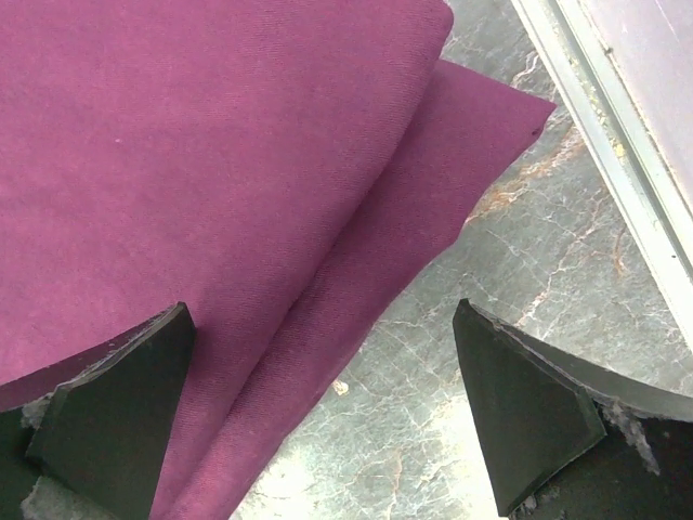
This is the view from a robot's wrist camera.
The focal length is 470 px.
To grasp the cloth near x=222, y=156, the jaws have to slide left.
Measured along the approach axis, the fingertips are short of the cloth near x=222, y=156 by 0.055 m.
